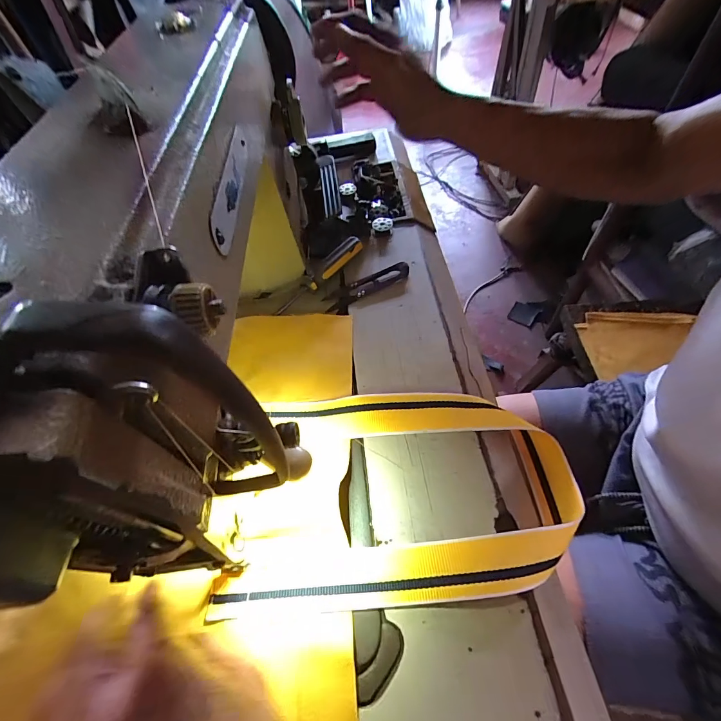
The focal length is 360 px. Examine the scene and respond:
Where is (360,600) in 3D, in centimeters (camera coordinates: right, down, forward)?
(0.0, 15.2, 22.9)

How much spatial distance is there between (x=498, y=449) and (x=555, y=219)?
59.25 inches

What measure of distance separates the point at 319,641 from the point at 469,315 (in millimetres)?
1248

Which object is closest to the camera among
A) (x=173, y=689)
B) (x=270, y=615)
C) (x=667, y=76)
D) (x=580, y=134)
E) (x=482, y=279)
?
(x=173, y=689)

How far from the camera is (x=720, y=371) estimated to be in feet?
0.839

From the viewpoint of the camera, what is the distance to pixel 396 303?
379 mm

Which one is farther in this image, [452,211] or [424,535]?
[452,211]

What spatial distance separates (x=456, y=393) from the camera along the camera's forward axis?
306 mm

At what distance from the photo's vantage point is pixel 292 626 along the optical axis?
0.222 metres

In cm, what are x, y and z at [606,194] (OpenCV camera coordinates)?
(27.2, -18.4, 40.0)

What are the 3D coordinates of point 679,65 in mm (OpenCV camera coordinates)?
(732, -676, 829)

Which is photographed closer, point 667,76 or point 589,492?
point 589,492

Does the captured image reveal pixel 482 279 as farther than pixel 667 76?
Yes

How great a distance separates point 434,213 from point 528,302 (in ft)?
2.213

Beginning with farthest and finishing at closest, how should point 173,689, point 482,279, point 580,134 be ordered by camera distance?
point 482,279, point 580,134, point 173,689

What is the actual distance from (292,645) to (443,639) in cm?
9.1

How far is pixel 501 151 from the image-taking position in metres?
0.396

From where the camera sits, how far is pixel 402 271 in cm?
40.1

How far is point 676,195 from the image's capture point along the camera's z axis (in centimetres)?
35.9

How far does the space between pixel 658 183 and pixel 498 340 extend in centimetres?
93.7

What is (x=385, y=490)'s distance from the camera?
0.271 meters

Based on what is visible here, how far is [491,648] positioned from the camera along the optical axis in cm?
21.3

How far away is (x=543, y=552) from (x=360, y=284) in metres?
0.288
